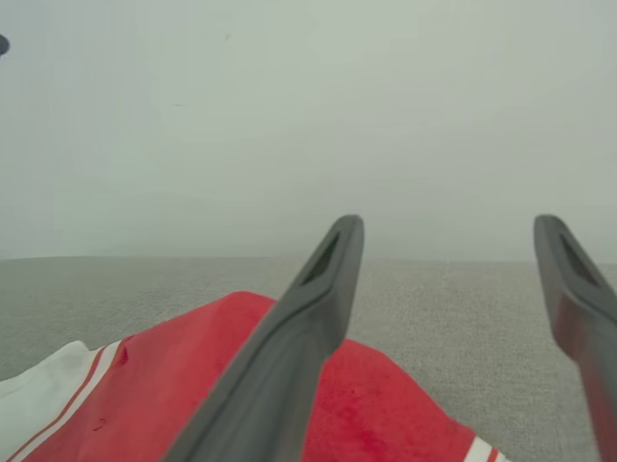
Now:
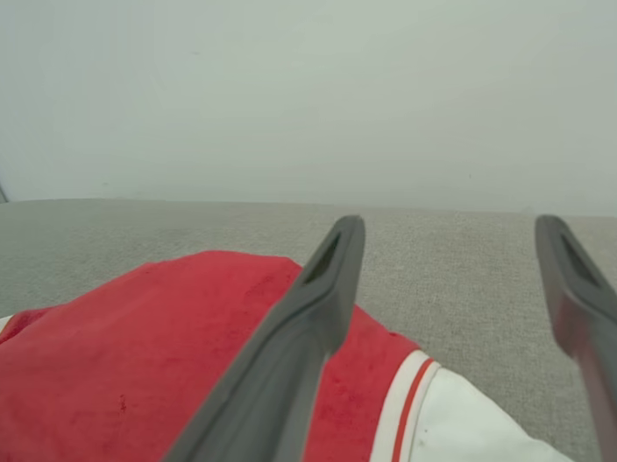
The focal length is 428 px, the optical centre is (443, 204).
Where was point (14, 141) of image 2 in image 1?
out of view
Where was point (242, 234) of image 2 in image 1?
[224, 295]
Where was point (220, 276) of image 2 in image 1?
[194, 356]
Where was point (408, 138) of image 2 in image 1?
[395, 187]
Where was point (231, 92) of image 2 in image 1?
[218, 146]
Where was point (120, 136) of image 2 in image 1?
[106, 191]
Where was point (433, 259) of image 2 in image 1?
[419, 319]
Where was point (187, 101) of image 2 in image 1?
[174, 155]
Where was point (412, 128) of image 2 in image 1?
[398, 177]
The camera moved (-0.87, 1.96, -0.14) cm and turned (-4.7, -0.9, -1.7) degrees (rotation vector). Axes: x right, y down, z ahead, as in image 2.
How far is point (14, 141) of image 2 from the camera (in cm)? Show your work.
In image 1: out of view, so can't triangulate
Estimated depth ≈ 77.6 cm
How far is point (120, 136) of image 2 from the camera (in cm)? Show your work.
In image 1: (106, 191)
Lens distortion: too large to triangulate
Estimated depth ≈ 73.0 cm
